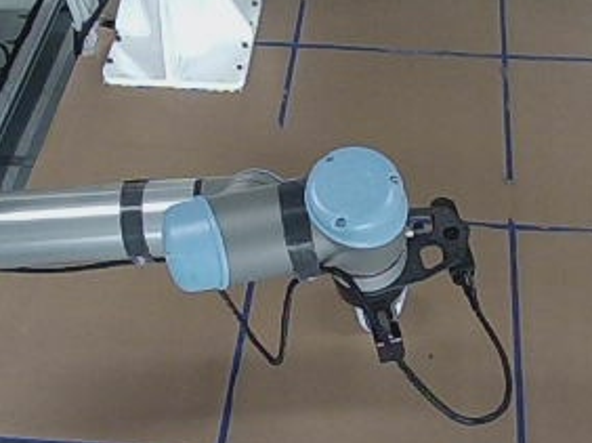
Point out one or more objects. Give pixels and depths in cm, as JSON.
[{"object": "white pedestal column", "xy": [175, 24], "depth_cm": 137.0}]
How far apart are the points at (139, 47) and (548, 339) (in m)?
0.922
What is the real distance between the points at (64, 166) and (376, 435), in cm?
70.7
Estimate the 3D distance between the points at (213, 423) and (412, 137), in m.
0.597
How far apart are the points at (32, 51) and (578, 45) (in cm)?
186.4
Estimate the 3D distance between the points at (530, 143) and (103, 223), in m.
0.834
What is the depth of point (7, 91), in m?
2.436
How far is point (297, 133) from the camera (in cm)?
135.2
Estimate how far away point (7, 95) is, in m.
2.431
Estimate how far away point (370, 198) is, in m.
0.579
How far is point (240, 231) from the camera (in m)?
0.600
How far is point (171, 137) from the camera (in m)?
1.347
